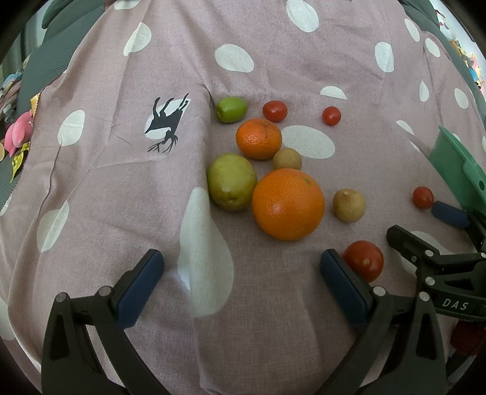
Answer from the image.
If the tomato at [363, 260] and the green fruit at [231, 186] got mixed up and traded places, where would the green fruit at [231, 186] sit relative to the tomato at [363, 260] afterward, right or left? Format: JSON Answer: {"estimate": "right"}
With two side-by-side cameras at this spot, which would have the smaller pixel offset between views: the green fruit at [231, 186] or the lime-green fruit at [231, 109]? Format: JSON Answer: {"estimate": "the lime-green fruit"}
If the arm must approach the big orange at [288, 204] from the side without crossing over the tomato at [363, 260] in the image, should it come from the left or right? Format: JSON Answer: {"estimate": "left"}
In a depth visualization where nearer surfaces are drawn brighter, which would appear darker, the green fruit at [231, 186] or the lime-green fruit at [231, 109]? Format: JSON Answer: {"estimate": "the lime-green fruit"}
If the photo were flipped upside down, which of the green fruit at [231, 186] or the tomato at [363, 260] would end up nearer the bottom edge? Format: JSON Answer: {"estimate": "the green fruit"}
